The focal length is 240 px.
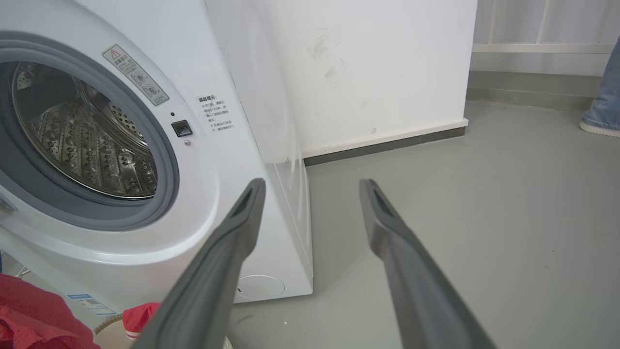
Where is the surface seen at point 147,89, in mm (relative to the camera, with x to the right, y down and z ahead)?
(-208, -106, 306)

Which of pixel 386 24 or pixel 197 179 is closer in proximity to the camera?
pixel 197 179

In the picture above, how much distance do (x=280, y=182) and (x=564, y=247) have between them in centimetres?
66.7

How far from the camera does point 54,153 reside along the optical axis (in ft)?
1.614

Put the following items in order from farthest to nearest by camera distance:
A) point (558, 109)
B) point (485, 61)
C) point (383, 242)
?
point (485, 61), point (558, 109), point (383, 242)

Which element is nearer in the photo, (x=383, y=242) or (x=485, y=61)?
(x=383, y=242)

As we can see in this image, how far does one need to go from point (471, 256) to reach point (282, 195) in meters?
0.488

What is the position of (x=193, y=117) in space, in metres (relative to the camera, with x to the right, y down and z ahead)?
(-0.157, -0.075, 0.326)

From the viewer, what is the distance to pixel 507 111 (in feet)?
3.453

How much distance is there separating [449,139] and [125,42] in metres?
1.062

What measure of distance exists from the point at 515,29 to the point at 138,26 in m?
1.527

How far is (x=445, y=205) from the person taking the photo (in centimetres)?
71.6

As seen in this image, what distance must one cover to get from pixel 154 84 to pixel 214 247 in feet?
1.020

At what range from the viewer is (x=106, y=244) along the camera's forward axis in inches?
18.89

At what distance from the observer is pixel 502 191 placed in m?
0.707

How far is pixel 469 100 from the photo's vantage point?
122.6cm

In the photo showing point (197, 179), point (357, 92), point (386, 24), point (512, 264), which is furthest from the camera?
point (357, 92)

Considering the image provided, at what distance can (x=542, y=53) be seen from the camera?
1.166 metres

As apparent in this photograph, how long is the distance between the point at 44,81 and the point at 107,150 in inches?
8.69

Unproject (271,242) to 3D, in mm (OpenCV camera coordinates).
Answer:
(-70, 131, 450)

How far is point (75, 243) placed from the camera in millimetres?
478

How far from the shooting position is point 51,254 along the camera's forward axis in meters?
0.466

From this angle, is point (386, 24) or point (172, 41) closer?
point (172, 41)
